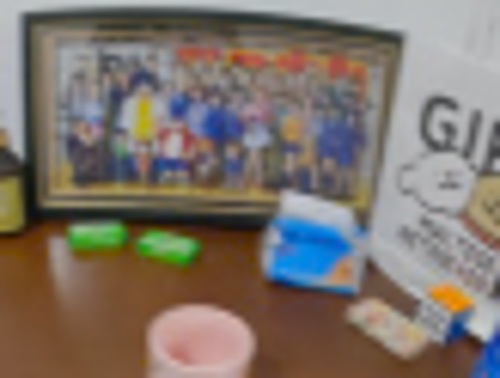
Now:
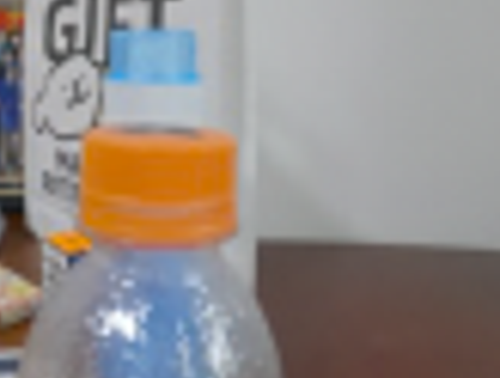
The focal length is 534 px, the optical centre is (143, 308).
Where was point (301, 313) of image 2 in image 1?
hidden
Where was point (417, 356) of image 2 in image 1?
out of view
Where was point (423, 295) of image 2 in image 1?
out of view
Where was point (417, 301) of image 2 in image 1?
out of view
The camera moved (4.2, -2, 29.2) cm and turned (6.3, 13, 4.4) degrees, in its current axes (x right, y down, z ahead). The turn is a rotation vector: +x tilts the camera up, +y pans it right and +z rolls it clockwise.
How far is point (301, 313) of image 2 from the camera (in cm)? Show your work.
Same point in image 1: hidden, so can't triangulate
Depth ≈ 77.9 cm
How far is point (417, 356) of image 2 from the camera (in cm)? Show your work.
Same point in image 1: out of view, so can't triangulate
Depth ≈ 67.7 cm
